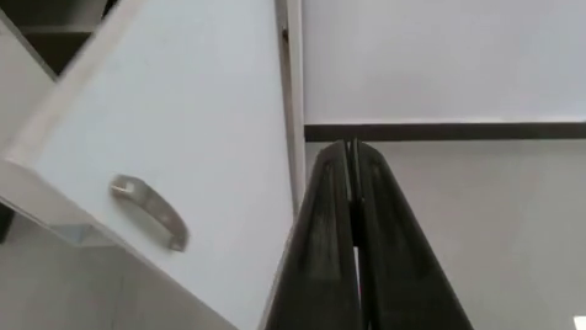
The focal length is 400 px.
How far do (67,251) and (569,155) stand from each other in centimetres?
143.9

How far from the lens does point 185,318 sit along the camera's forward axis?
1010 mm

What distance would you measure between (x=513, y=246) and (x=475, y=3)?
623 millimetres

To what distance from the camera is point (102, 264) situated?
109.2 cm

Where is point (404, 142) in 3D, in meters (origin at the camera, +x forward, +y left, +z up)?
(1.183, -0.331, 0.070)

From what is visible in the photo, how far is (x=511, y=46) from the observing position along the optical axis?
0.871 m

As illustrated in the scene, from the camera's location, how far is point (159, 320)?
3.318 ft

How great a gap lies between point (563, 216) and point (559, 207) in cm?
2.5

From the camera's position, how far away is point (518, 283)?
3.173 feet

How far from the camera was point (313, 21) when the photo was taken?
0.837m

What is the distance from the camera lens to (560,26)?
820 millimetres

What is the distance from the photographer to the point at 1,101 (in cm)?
56.0

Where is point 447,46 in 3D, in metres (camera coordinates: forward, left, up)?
(0.880, -0.344, 0.267)

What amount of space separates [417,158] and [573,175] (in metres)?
0.440

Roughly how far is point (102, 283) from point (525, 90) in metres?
1.202

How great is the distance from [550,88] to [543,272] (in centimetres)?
47.3

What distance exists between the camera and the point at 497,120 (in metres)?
1.102

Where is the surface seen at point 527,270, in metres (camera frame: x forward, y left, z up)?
(0.981, -0.599, -0.269)
